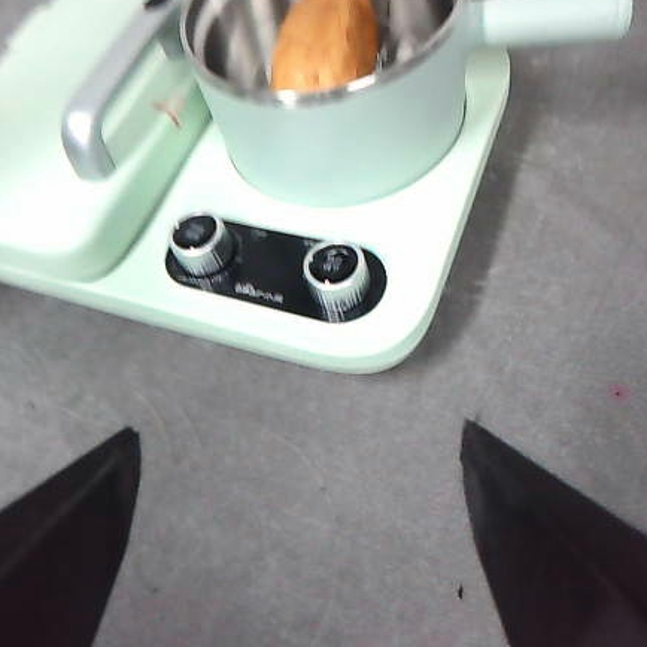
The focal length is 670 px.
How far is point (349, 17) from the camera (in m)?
0.36
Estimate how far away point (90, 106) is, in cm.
38.2
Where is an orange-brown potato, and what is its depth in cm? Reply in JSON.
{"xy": [325, 46], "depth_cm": 35.0}
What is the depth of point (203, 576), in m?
0.35
